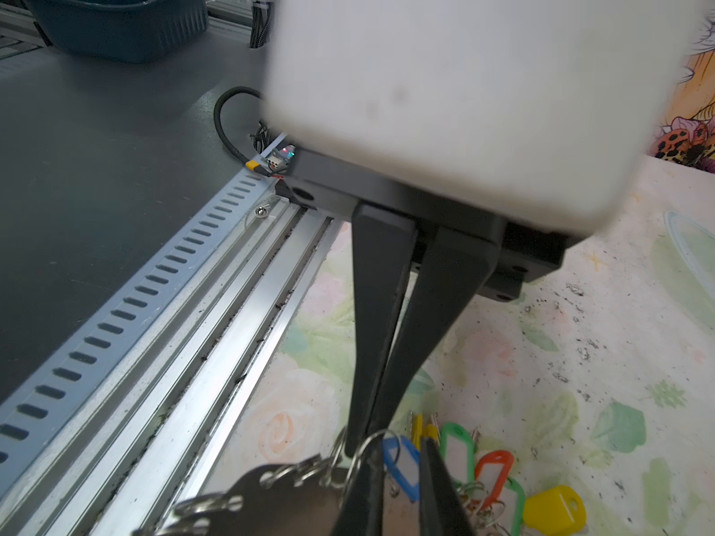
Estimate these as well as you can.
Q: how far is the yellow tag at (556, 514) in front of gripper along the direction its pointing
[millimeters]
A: 39
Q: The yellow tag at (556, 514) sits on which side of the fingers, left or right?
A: right
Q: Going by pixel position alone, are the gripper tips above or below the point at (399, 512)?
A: above
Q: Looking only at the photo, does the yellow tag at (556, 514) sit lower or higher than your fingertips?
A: lower
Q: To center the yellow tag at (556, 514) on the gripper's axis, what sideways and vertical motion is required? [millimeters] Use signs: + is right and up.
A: [94, -107]
